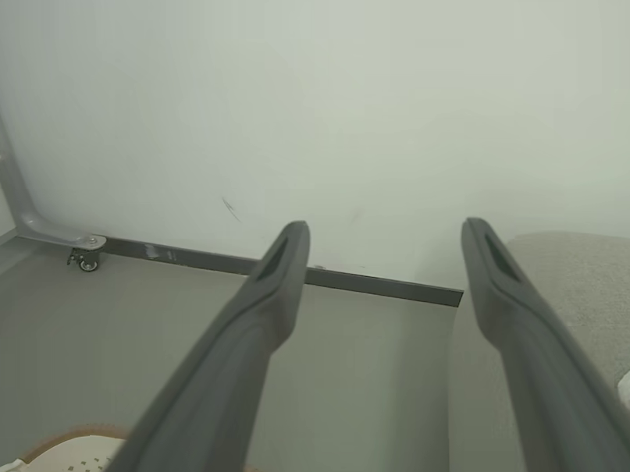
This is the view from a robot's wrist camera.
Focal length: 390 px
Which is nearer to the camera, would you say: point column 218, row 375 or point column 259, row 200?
point column 218, row 375
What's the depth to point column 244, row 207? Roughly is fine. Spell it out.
eighty centimetres
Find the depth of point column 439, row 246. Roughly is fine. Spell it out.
seventy-three centimetres
